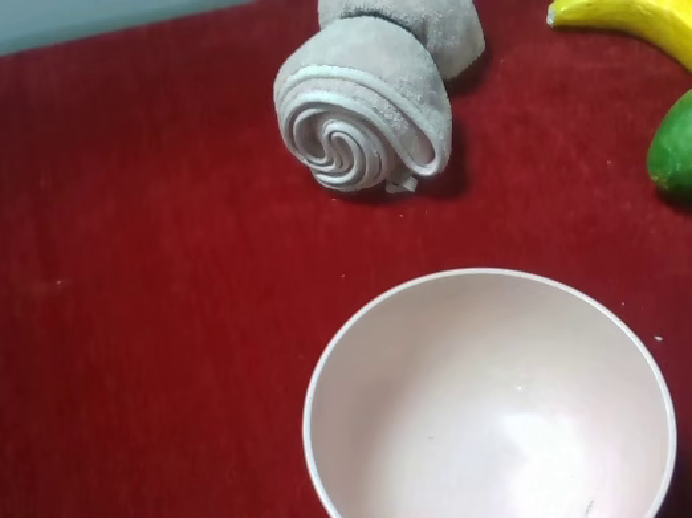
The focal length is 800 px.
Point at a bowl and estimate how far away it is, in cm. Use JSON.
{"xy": [489, 432], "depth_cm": 37.1}
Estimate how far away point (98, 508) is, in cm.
36.7
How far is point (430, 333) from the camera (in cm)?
36.9
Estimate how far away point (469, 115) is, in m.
0.502
